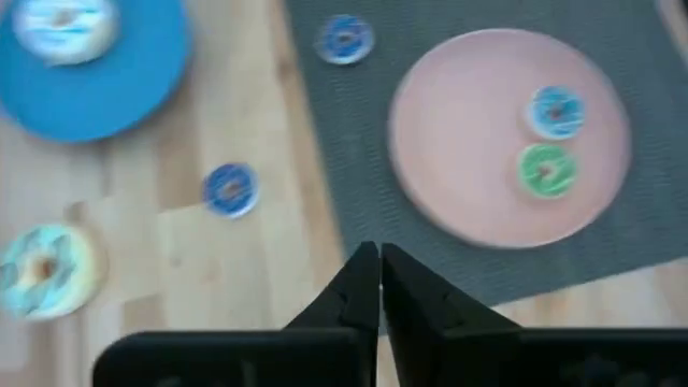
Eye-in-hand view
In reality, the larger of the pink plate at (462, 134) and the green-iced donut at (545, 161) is the pink plate.
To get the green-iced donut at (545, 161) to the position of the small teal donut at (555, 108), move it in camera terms 1 cm right, 5 cm up and 1 cm forward.
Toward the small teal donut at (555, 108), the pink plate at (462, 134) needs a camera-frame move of 8 cm right, 2 cm up and 1 cm back.
